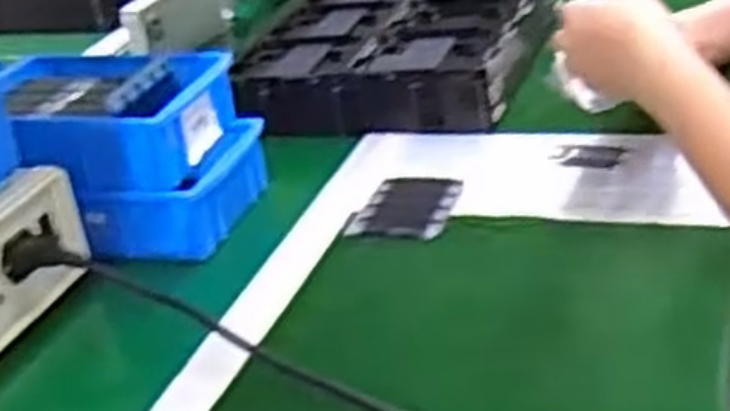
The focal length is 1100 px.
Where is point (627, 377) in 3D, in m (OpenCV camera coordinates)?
(0.155, 0.101, 0.652)

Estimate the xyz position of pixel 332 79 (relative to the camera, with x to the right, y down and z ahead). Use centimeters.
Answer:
(-3.0, -11.6, 102.1)

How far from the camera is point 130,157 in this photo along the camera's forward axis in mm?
828

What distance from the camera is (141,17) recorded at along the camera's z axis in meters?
1.231

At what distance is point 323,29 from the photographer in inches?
45.86

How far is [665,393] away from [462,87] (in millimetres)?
421

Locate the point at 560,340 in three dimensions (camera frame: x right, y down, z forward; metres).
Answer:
(0.122, 0.084, 0.688)

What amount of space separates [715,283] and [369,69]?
1.396 feet

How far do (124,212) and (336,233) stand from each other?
16.4 centimetres

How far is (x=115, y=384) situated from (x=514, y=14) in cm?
53.3

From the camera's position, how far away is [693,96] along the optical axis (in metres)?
0.704

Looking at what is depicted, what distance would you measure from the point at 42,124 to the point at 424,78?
1.120 ft

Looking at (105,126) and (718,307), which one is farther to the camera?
(105,126)

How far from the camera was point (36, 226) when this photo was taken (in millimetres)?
807

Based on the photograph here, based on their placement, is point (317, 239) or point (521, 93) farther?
point (521, 93)

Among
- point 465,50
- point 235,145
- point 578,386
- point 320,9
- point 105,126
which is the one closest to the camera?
point 578,386

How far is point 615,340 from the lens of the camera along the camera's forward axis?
26.89 inches

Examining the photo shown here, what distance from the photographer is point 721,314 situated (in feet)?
2.276

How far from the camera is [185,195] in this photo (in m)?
0.836

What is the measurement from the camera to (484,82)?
984 mm

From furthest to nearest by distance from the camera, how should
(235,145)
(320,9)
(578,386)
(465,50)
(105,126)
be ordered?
(320,9) > (465,50) > (235,145) > (105,126) > (578,386)

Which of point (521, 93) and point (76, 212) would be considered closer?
point (76, 212)

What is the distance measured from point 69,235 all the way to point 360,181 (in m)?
0.241
